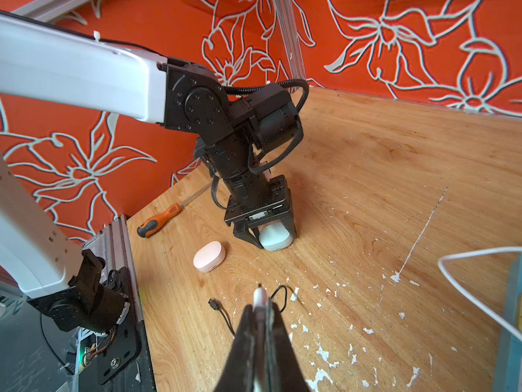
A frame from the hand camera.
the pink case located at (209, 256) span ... 6.2 centimetres
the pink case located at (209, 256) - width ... 4.3 centimetres
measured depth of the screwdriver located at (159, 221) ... 54.1 centimetres
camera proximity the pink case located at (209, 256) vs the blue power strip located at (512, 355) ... the blue power strip
